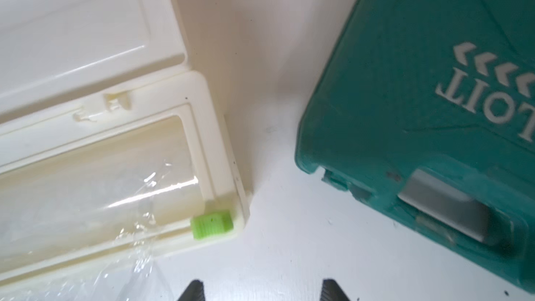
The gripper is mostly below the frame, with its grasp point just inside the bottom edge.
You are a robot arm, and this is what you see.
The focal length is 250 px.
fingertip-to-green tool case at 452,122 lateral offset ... right 0.12 m
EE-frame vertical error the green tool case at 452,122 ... up 0.04 m
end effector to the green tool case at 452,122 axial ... 0.09 m
